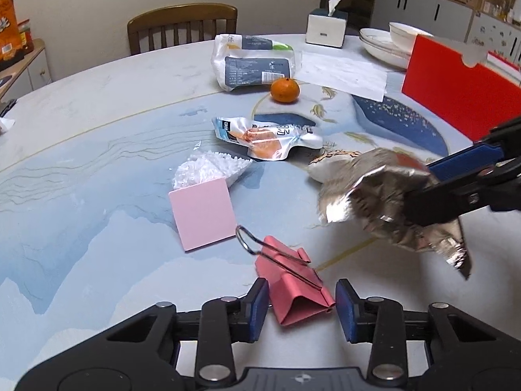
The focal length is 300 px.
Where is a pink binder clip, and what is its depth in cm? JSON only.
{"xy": [299, 294], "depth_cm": 14.6}
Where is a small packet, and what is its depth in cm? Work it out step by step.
Location: (268, 141)
Opposite edges: (216, 133), (321, 147)
Size in the image = sqrt((321 - 216)^2 + (147 - 133)^2) = 106 px
Physical size: about 9.9 cm
Distance from the camera = focal length * physical size / size in the image = 300 * 9.9 / 106 = 28.0 cm
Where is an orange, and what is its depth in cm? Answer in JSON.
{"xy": [284, 89], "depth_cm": 34.8}
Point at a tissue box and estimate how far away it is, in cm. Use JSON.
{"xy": [325, 30], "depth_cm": 57.3}
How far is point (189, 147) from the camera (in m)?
0.28
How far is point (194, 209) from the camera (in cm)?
19.4
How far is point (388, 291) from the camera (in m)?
0.19
